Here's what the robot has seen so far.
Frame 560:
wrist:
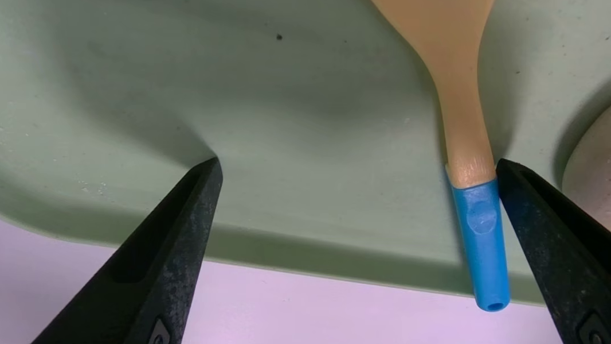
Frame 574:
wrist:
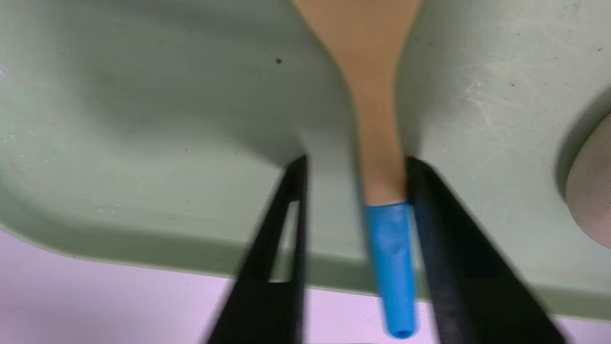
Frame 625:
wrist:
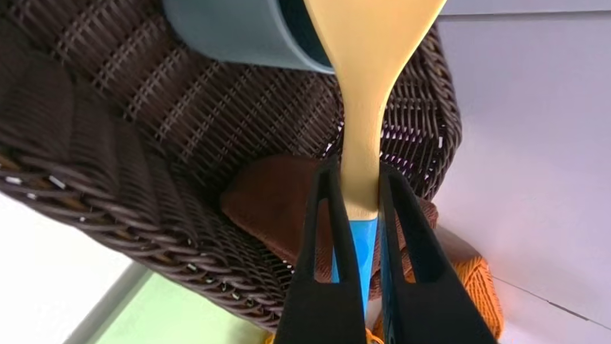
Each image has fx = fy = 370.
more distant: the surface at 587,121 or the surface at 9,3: surface at 587,121
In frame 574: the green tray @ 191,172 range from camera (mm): 129
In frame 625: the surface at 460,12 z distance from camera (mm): 216
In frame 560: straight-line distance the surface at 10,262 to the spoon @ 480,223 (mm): 184
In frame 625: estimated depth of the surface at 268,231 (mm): 198
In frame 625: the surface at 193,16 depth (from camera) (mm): 174
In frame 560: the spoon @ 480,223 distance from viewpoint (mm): 123
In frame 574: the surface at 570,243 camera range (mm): 149
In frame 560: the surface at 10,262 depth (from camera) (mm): 156
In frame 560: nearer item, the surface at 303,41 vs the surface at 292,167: surface at 303,41
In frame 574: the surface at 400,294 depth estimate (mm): 137
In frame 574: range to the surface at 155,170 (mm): 129
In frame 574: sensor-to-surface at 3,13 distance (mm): 99
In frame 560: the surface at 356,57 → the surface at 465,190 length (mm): 56
